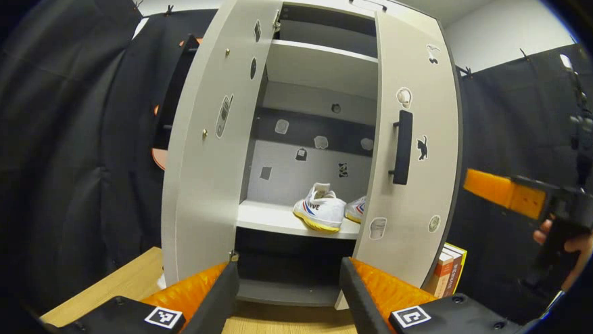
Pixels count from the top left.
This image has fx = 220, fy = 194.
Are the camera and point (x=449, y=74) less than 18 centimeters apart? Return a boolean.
false
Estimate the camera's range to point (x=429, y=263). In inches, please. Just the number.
15.3
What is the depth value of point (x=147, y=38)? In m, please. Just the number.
0.677
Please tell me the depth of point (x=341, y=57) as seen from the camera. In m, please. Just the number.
0.436
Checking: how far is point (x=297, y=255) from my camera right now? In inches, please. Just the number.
25.2
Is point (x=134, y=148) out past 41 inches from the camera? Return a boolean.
false
